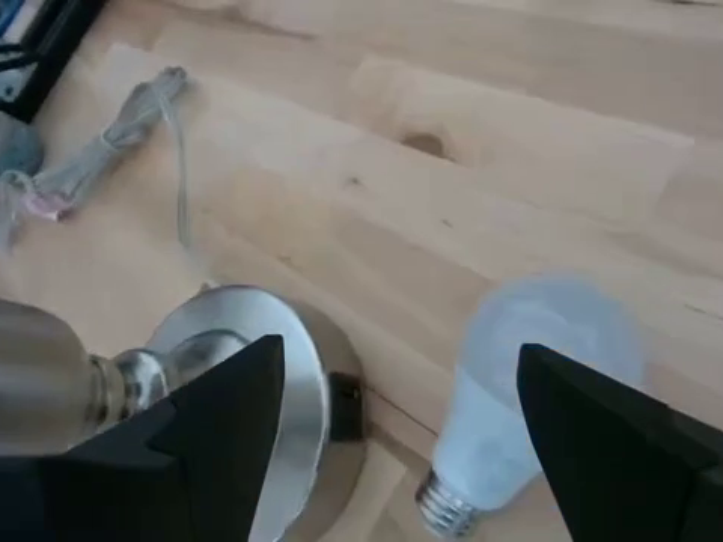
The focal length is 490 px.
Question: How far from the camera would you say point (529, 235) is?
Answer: 21.6 cm from the camera.

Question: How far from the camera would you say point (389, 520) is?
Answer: 20.7 cm from the camera.

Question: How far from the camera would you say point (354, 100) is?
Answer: 28.8 cm from the camera.

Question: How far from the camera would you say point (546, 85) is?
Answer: 23.4 cm from the camera.

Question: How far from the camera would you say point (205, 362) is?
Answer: 21.2 cm from the camera.

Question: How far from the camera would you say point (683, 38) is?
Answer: 21.0 cm from the camera.

